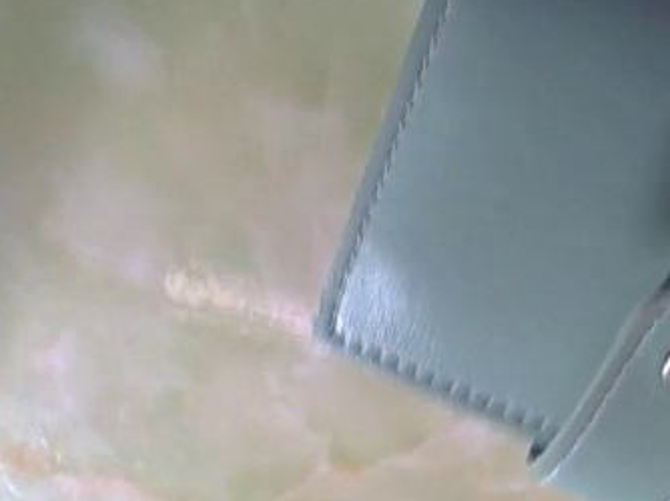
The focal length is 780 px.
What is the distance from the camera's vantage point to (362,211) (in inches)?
4.32

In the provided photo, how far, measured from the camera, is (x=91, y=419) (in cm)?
15.5

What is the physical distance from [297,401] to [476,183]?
6.0 centimetres

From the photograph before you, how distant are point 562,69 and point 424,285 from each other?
0.112ft

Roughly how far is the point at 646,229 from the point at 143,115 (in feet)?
0.281

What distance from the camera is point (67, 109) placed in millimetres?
141

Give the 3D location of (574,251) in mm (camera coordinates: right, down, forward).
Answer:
(32, 0, 101)

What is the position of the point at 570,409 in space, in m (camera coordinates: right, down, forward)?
(0.033, 0.022, 0.107)

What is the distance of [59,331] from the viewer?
0.500 ft

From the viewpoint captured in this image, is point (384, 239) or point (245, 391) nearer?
point (384, 239)

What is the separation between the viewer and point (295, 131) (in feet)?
0.431

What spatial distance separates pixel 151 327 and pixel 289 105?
0.162 ft

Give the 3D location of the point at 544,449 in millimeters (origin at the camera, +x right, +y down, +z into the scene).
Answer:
(31, 29, 112)

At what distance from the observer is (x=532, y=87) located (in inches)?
3.83

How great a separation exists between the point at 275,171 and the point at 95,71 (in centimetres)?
3.6

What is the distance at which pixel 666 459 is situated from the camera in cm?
10.4

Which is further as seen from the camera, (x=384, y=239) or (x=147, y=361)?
(x=147, y=361)

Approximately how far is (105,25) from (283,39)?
3.2cm

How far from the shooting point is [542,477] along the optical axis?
0.113 meters

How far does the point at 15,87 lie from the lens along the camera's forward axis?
142 millimetres
